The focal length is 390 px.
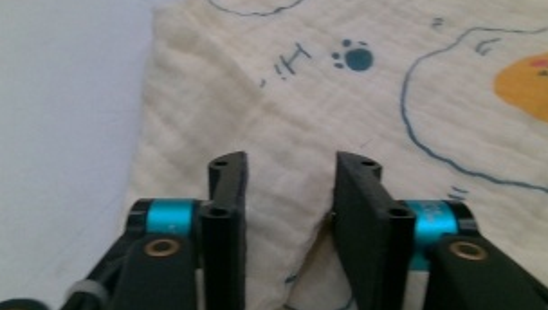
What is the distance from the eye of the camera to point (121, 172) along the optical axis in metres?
0.126

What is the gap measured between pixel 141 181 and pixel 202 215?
4.8cm

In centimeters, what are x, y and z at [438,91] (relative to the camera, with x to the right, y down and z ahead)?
(5.6, -2.2, 13.6)

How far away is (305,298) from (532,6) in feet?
0.463

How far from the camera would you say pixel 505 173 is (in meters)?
0.117

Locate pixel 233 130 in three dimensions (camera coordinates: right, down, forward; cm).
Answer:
(-1.2, -0.7, 11.8)

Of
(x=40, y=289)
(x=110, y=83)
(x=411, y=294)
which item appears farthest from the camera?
(x=110, y=83)

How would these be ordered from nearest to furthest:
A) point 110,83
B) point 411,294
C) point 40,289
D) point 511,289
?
point 511,289 → point 411,294 → point 40,289 → point 110,83

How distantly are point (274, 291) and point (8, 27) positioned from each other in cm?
17.7

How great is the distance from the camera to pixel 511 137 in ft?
0.406

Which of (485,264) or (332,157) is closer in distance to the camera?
(485,264)

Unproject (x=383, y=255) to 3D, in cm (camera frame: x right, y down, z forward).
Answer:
(1.9, 1.7, 6.9)

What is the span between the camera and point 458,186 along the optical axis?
0.116 m

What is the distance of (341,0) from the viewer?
0.167 m

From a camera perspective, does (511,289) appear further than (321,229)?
No

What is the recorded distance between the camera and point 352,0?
0.166 metres

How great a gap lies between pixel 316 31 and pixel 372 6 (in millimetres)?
26

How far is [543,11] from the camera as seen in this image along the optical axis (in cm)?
15.3

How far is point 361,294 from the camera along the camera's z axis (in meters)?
0.079

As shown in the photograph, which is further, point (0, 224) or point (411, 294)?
point (0, 224)

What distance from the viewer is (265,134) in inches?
4.57

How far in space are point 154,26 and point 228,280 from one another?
0.411 feet

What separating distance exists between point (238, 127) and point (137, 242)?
0.059m
